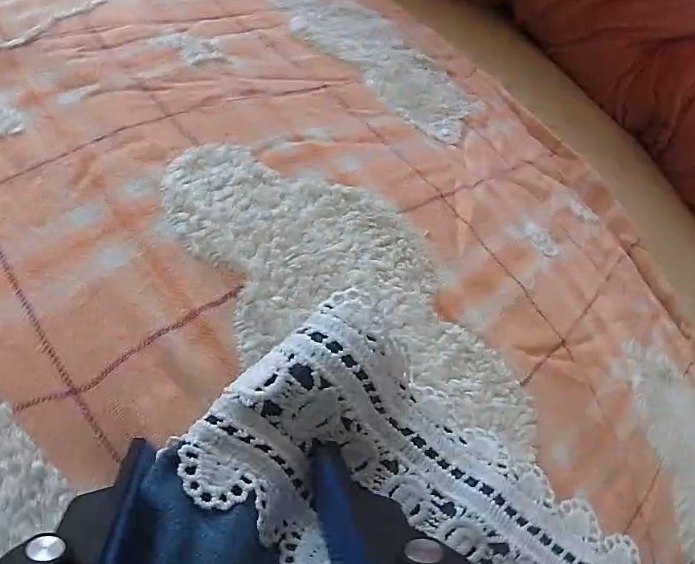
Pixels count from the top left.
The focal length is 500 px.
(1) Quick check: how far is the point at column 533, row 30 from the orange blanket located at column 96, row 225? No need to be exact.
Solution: 509 mm.
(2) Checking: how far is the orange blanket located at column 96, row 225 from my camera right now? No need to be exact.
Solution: 133 mm.
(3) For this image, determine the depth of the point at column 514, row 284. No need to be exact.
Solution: 195 mm.
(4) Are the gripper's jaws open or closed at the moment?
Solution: partly open
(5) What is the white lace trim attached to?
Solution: dark blue fabric
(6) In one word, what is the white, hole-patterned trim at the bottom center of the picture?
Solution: lace
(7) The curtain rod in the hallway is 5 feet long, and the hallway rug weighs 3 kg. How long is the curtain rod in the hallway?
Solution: 5 feet
